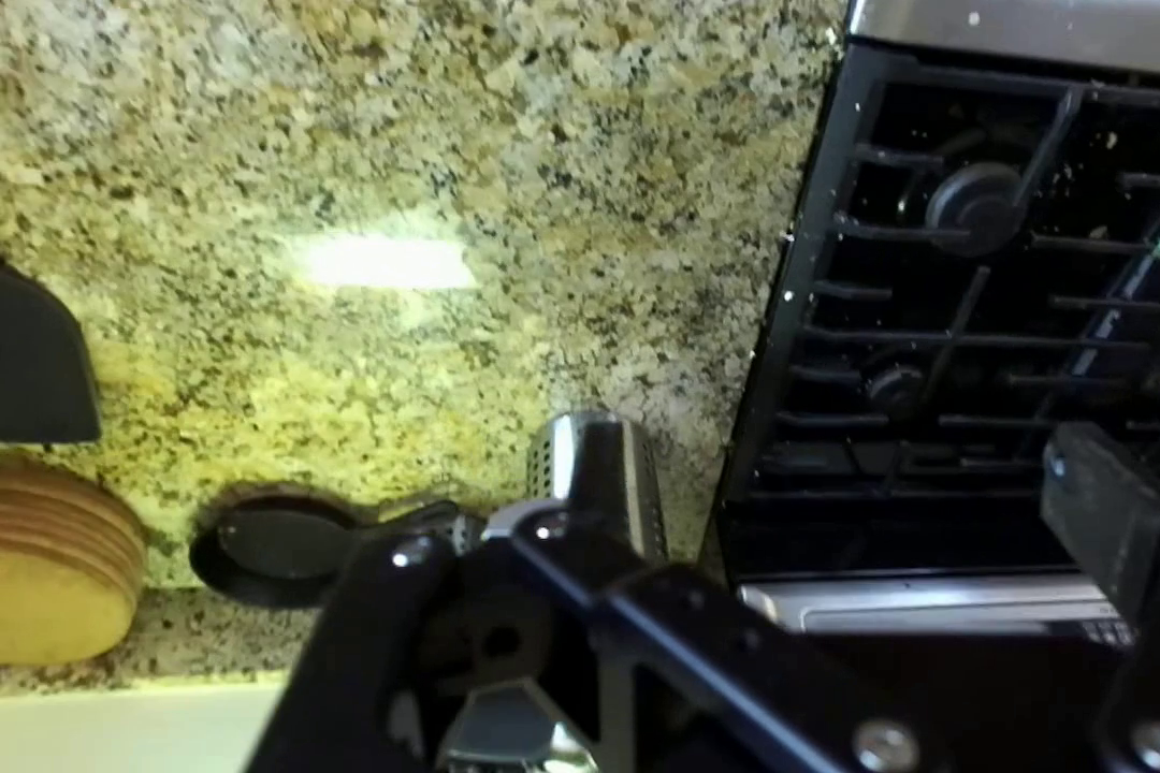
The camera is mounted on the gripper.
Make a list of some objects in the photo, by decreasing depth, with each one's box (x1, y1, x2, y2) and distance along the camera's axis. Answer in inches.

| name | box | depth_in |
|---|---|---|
| black plastic object | [189, 493, 461, 609] | 30.2 |
| round wooden coaster | [0, 540, 134, 665] | 26.4 |
| round wooden coaster | [0, 502, 143, 588] | 26.4 |
| round wooden coaster | [0, 526, 140, 603] | 26.3 |
| round wooden coaster | [0, 456, 145, 546] | 25.0 |
| round wooden coaster | [0, 492, 146, 571] | 24.9 |
| black plastic object | [0, 264, 100, 443] | 23.3 |

